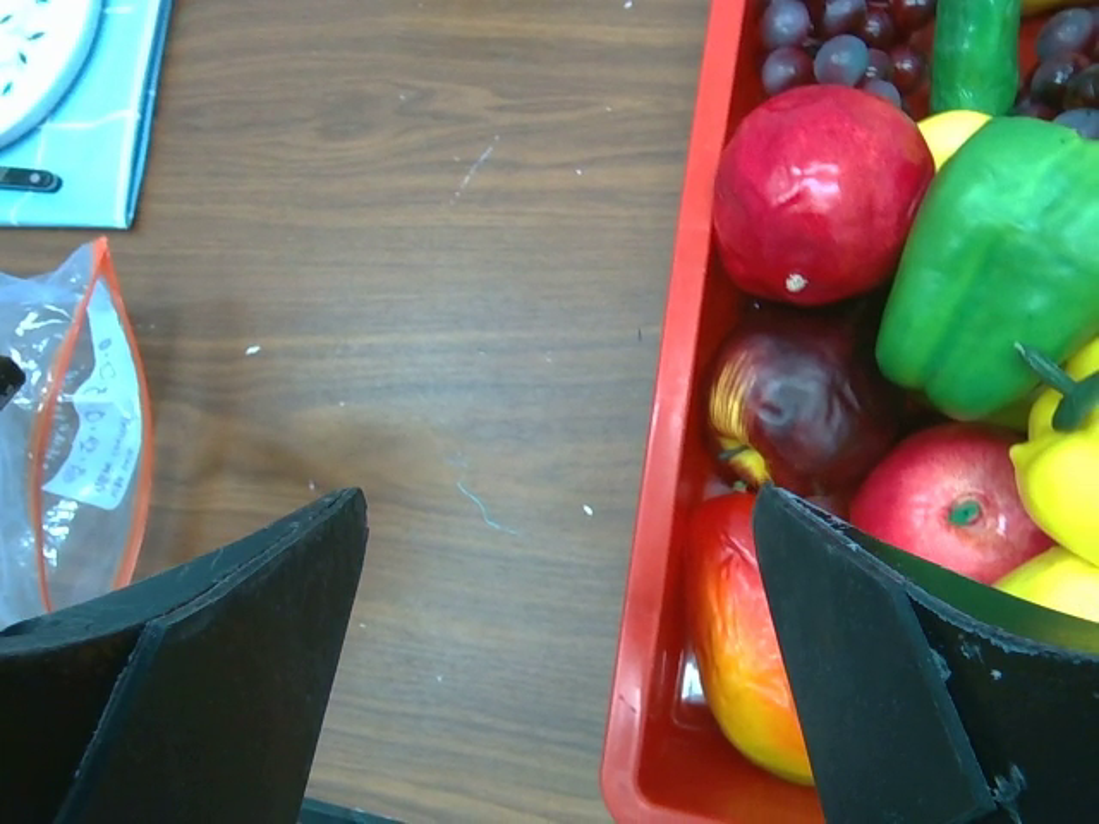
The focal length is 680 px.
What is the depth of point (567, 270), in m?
0.346
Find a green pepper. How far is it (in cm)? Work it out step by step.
Position in the image: (998, 270)
Endpoints: (958, 417), (1056, 124)
Size in pixels = sqrt((1056 - 958)^2 + (417 - 124)^2) = 309 px
Real size: about 8.6 cm
Depth = focal length * real size / size in pixels = 680 * 8.6 / 309 = 18.9 cm
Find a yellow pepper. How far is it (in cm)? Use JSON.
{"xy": [1055, 462], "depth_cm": 17.4}
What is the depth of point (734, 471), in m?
0.277
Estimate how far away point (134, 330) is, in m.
0.403
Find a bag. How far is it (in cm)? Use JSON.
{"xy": [74, 428], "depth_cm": 40.1}
